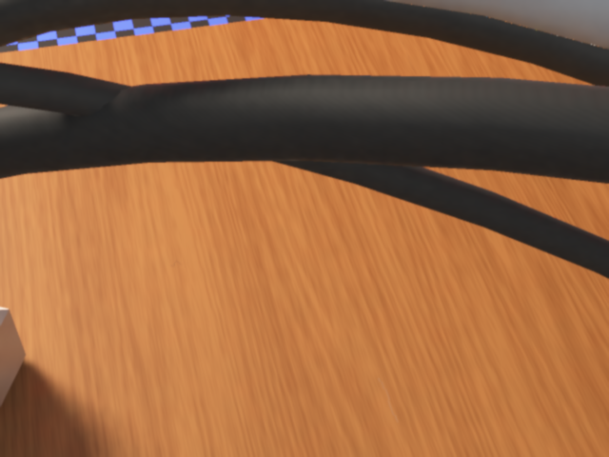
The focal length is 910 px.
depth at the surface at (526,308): 15.1 inches
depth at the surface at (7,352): 13.3 inches
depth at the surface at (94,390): 13.8 inches
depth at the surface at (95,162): 5.3 inches
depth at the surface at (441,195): 5.6 inches
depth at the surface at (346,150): 4.6 inches
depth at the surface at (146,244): 15.6 inches
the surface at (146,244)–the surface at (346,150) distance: 11.4 inches
